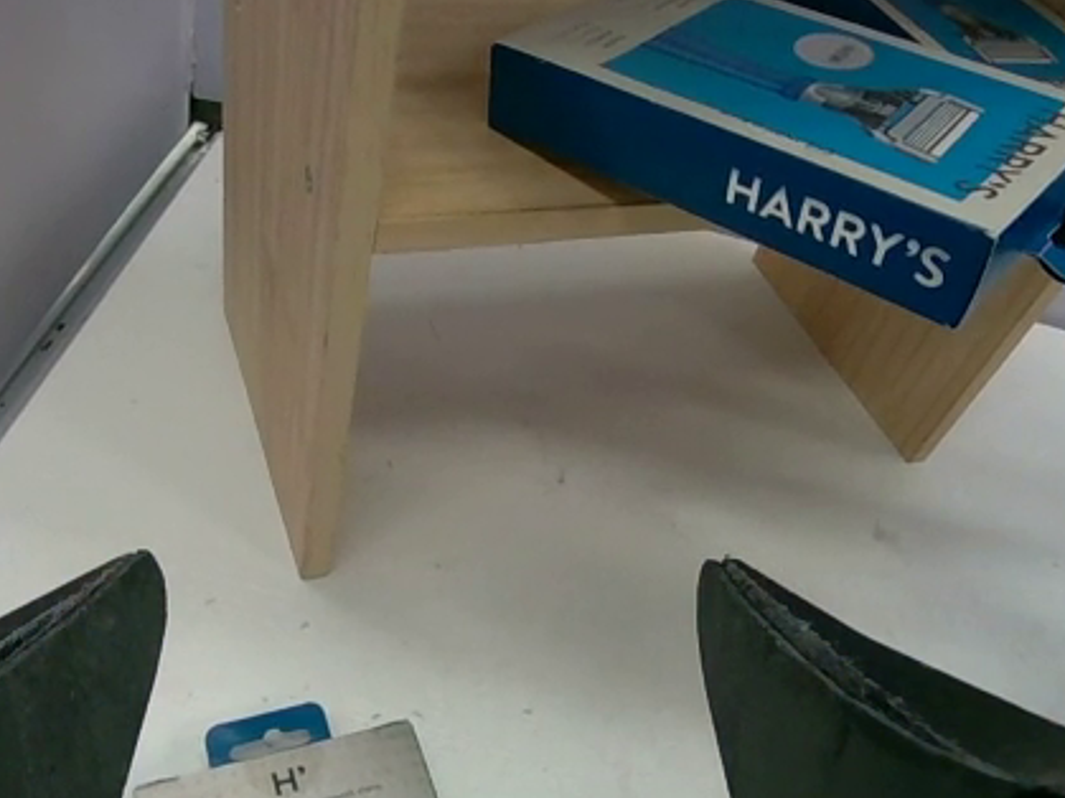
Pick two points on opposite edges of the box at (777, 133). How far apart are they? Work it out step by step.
Actual span ≈ 19.2 cm
Endpoints: (500, 43), (1054, 223)
Span in the image = √((1054 - 500)² + (223 - 43)²) = 583 px
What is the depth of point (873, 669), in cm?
9.8
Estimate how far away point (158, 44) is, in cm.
66.6
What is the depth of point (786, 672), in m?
0.108
